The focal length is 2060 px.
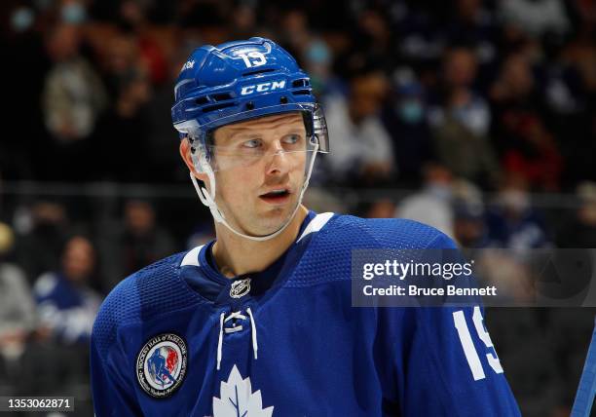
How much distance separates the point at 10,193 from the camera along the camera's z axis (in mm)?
10883

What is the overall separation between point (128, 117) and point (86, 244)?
2.92m

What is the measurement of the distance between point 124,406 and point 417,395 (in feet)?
2.88

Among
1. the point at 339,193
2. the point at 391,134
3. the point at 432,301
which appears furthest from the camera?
the point at 391,134

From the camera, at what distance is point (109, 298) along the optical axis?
457cm

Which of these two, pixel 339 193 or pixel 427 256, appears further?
pixel 339 193

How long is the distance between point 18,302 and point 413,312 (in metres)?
6.92

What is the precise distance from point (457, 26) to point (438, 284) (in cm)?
1523

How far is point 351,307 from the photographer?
3.87 m

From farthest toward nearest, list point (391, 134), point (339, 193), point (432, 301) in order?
1. point (391, 134)
2. point (339, 193)
3. point (432, 301)

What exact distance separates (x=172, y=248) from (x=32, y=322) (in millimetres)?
964

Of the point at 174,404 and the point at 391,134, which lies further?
the point at 391,134

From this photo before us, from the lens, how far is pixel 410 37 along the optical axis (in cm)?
1833

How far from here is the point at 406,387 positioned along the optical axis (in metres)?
3.80

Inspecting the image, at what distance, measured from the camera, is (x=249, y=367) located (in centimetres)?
396

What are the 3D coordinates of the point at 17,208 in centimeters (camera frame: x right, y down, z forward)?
(-149, 0, 1095)

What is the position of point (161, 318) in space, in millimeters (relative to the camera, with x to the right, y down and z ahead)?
(-285, 228, 4293)

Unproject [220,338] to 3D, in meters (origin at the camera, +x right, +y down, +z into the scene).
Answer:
(-0.15, 0.26, 4.05)

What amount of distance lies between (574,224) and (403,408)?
7.19 m

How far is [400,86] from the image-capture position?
16.2 metres

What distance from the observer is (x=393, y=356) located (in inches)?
149

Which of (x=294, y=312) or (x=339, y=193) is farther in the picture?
(x=339, y=193)

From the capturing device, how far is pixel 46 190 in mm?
11266
